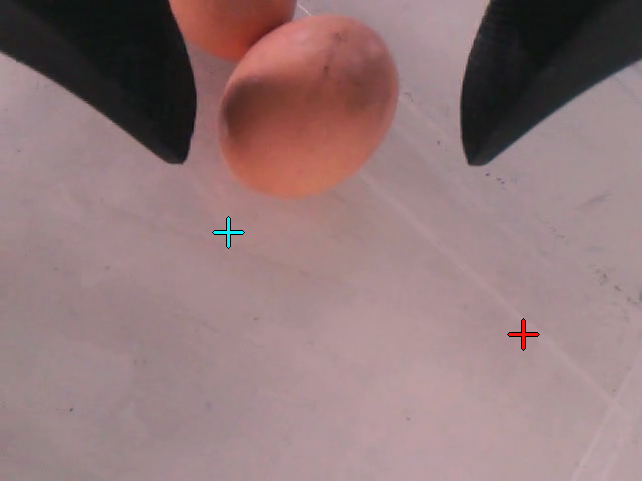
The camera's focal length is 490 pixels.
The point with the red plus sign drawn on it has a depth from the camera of 17.3 centimetres.
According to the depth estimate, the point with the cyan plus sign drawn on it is 15.2 centimetres from the camera.
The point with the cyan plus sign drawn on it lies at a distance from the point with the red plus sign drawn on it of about 10.7 centimetres.
